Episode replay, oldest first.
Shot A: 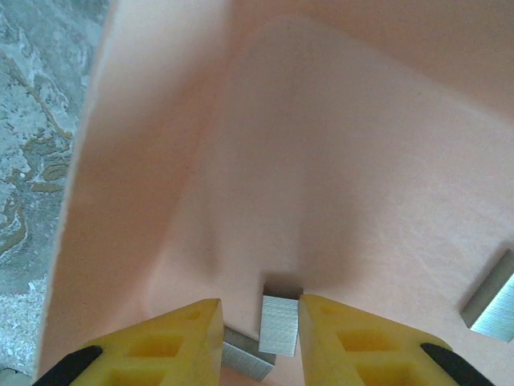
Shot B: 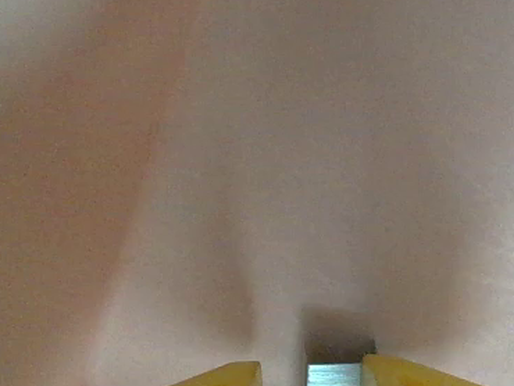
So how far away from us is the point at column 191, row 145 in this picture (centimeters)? 8.5
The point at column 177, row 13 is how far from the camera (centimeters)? 7.7
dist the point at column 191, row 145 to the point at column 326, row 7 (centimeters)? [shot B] 3.0
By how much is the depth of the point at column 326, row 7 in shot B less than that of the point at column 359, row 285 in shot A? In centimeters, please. 2.4
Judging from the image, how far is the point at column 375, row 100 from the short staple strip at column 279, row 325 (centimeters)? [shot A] 7.3
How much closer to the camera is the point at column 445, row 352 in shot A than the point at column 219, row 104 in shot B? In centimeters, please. 2.1
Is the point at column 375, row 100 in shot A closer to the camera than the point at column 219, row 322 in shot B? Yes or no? Yes
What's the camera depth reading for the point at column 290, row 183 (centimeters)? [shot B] 8.4
